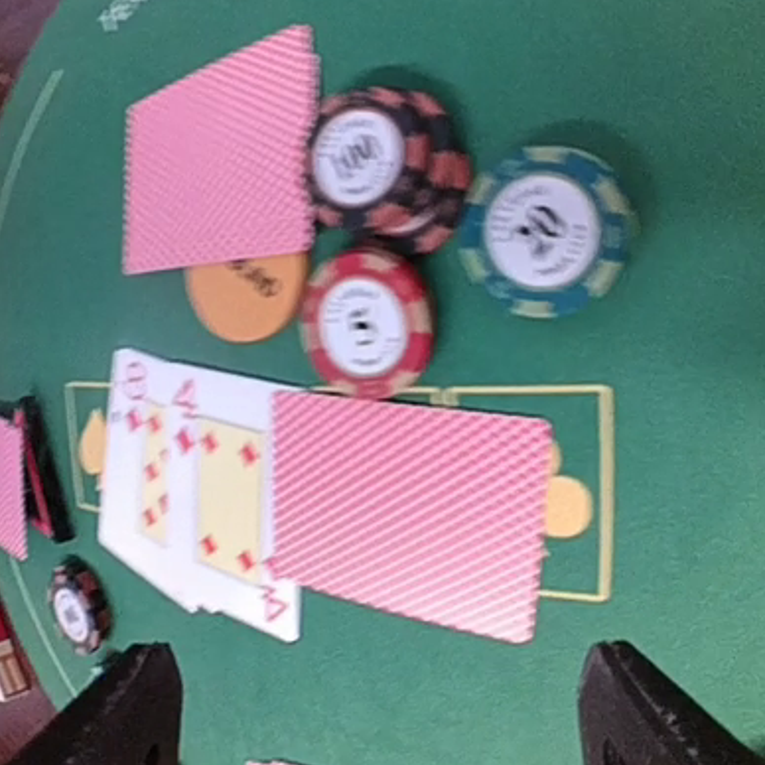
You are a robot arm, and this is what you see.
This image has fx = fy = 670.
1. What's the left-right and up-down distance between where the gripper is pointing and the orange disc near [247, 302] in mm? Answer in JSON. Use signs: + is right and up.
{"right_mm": -40, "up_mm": 11}
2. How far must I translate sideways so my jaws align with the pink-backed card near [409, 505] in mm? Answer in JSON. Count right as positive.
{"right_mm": 9}
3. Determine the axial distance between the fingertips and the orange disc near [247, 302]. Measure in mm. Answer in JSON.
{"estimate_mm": 130}
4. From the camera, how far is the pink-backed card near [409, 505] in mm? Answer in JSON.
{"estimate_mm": 182}
